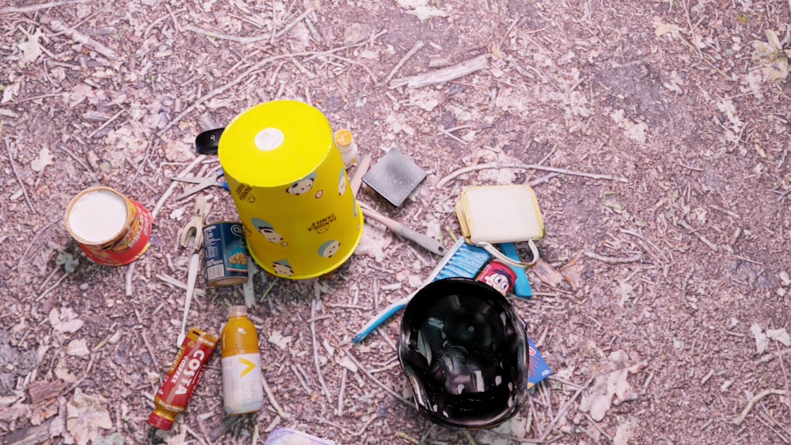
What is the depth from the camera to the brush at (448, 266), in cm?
110.7
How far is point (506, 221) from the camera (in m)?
1.101
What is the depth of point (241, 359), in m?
0.985
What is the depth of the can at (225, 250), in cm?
106.7
